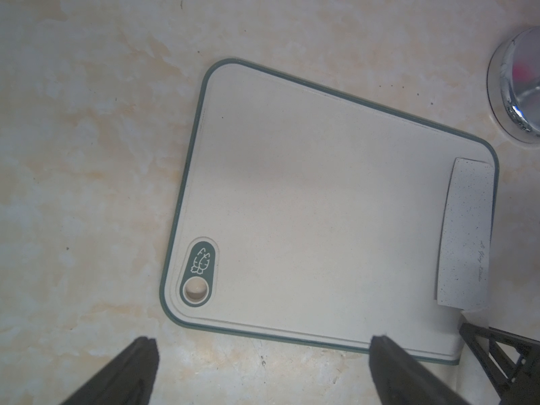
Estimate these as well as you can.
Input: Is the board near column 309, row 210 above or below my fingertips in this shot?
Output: above
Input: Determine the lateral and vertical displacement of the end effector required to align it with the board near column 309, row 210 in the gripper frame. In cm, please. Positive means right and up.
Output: (7.0, -3.7)
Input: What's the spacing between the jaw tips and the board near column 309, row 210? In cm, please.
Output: 19.1
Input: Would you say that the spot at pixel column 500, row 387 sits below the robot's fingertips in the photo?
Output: yes
